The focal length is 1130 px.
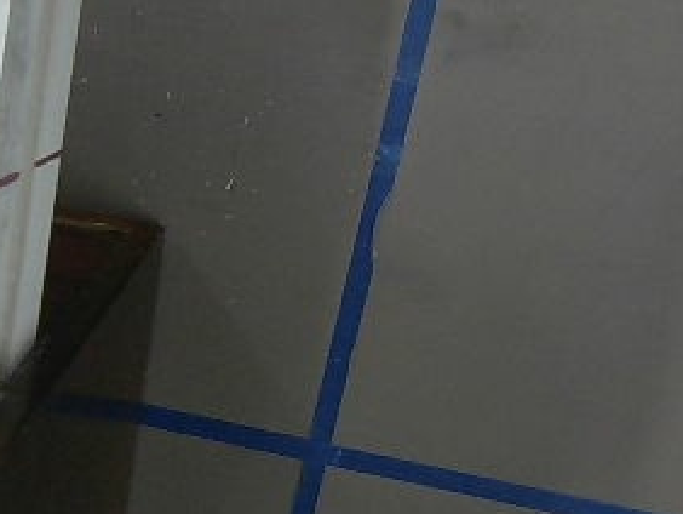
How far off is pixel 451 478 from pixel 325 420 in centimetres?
5.9

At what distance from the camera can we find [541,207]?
1.451ft

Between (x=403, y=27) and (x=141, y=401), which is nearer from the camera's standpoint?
(x=403, y=27)

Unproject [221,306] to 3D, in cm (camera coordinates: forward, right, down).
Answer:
(46.6, -4.9, 2.0)

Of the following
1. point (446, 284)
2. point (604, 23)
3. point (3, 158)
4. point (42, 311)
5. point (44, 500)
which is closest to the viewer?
point (3, 158)

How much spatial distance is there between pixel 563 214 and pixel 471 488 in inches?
5.01

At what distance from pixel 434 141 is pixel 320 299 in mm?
81

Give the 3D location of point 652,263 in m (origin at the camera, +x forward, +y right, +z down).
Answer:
(0.447, 0.124, 0.002)

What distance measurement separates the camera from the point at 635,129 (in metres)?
0.429

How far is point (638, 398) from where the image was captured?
467 millimetres

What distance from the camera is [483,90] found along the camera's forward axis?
1.404 ft

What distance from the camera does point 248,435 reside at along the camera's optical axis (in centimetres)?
48.6

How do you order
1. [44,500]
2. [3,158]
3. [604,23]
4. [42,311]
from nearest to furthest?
[3,158], [42,311], [604,23], [44,500]

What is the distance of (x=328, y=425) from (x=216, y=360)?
0.178ft

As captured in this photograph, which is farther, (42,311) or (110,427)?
(110,427)

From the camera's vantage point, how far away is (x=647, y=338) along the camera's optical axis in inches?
18.04

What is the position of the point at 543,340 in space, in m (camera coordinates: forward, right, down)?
(0.462, 0.083, 0.034)

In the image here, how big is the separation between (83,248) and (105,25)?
0.282 ft

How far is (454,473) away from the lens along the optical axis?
485mm

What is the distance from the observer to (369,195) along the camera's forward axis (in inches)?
17.54

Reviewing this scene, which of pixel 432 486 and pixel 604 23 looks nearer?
pixel 604 23

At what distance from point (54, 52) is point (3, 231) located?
2.03 inches

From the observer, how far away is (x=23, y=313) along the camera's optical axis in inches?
12.79
